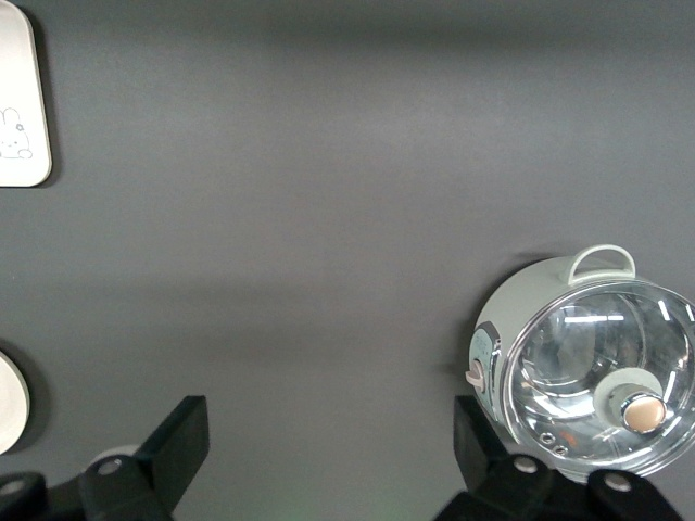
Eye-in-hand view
Need depth of the point at column 351, row 73 from the camera.
=> About 51.9 centimetres.
Need depth of the point at column 171, row 33 from the camera.
=> About 51.4 centimetres.
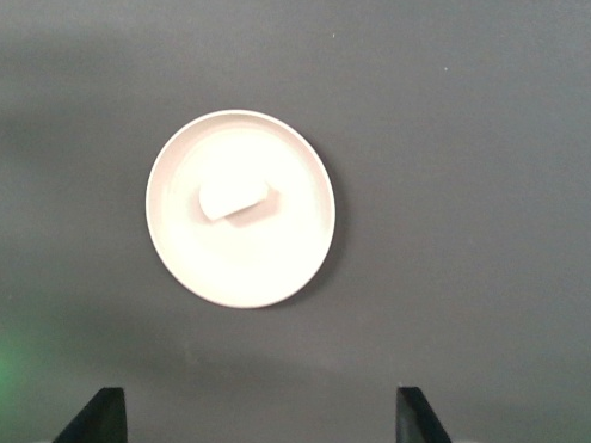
Need depth of the point at column 466, row 130 from the camera.
=> About 42.9 centimetres.
Need depth of the point at column 82, row 417 from the camera.
=> About 12.6 centimetres.
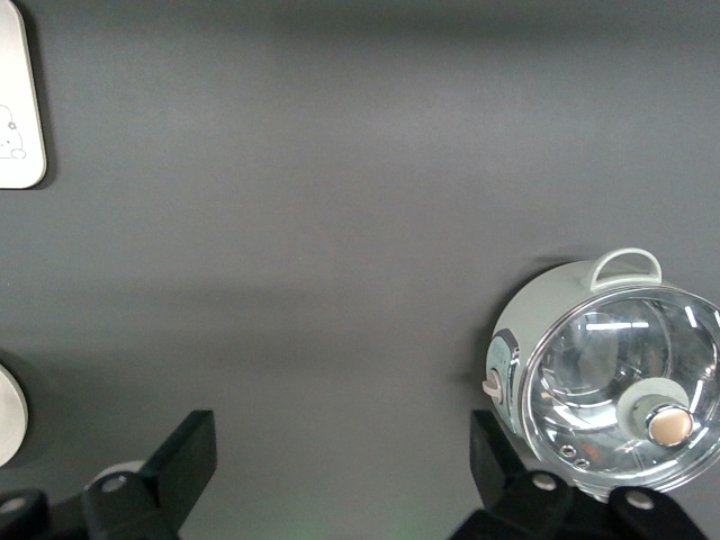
Need depth of the point at column 189, row 182 from the camera.
=> About 54.0 centimetres.
Need depth of the point at column 297, row 488 from the camera.
=> About 63.4 centimetres.
